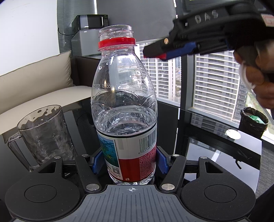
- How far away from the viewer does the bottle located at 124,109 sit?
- Depth: 3.9 in.
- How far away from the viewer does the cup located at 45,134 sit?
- Depth: 5.5 in.
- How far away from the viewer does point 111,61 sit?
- Depth: 3.8 in.
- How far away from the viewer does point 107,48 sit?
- Depth: 3.7 in.
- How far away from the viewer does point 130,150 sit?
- Depth: 4.2 in.
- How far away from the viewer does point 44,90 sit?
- Depth: 39.7 in.
